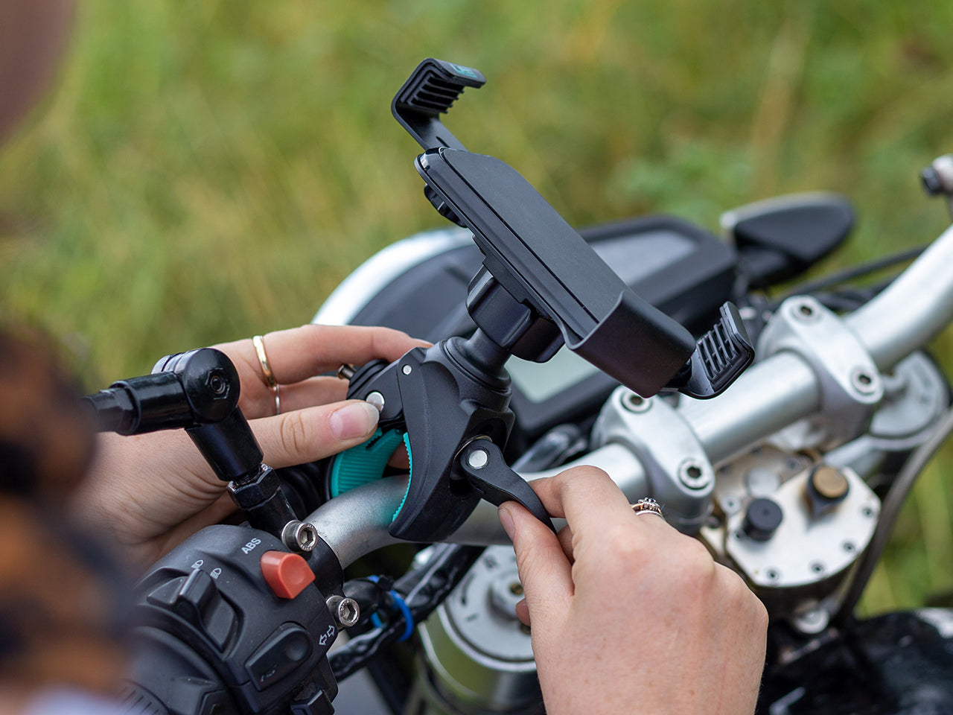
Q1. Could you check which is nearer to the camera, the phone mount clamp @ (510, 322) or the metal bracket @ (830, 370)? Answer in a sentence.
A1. Of the two, the phone mount clamp @ (510, 322) and the metal bracket @ (830, 370), the one nearest the camera is the phone mount clamp.

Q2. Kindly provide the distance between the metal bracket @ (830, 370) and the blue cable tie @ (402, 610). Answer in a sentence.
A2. In the real scene, the metal bracket @ (830, 370) and the blue cable tie @ (402, 610) are separated by 0.198 meters, point to point.

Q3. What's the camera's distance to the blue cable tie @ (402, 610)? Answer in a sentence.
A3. The depth of the blue cable tie @ (402, 610) is 0.496 meters.

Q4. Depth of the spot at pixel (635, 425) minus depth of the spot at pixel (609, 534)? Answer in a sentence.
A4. The depth offset of the spot at pixel (635, 425) relative to the spot at pixel (609, 534) is 0.088 meters.

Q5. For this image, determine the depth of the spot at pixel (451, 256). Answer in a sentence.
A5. The estimated depth of the spot at pixel (451, 256) from the camera is 0.647 meters.

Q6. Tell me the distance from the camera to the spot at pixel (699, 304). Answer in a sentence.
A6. The z-distance from the camera to the spot at pixel (699, 304) is 0.622 meters.

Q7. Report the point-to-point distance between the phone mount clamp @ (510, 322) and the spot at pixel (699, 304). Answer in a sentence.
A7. The Euclidean distance from the phone mount clamp @ (510, 322) to the spot at pixel (699, 304) measures 0.209 meters.

